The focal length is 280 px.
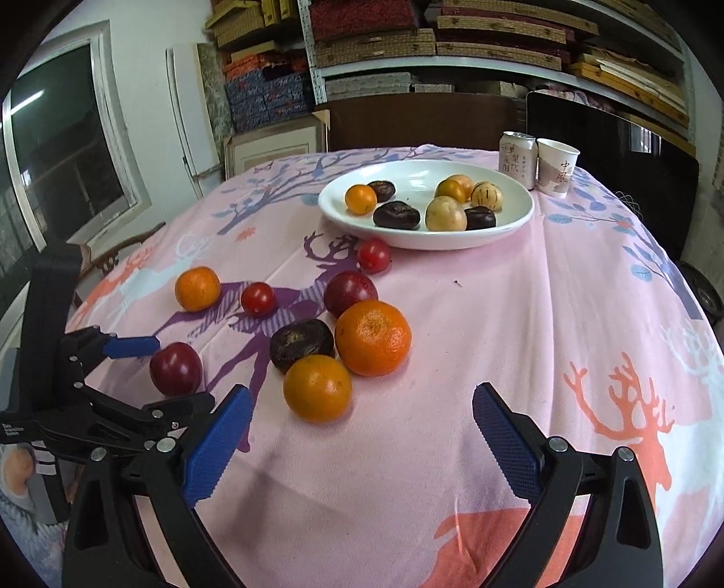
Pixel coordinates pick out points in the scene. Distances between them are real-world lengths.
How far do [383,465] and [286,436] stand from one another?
0.191ft

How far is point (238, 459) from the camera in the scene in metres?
0.134

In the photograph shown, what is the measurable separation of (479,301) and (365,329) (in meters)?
0.105

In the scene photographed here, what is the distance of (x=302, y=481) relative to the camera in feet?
0.407

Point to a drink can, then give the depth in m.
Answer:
(517, 154), 0.325 m

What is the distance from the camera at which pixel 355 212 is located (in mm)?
314

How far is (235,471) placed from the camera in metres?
0.129

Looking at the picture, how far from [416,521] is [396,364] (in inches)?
3.42

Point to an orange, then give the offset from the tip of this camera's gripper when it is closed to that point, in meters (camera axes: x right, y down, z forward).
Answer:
(318, 387), offset (-0.024, 0.003, 0.006)

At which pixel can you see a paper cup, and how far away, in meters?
(557,167), 0.301 meters

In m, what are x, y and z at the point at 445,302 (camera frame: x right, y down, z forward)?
(0.063, -0.005, 0.209)

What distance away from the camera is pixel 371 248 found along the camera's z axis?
0.232 metres

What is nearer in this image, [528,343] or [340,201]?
[528,343]

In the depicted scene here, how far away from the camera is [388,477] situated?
0.398 feet

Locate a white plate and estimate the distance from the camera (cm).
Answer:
(421, 174), 39.0 cm

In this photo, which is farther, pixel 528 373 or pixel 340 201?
pixel 340 201

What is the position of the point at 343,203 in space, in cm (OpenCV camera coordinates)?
(-2.6, -13.4, 33.8)

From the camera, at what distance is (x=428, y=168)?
0.390 meters

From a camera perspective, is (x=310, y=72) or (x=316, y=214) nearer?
(x=316, y=214)

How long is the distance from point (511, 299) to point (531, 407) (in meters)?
0.095

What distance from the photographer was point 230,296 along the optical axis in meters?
0.252
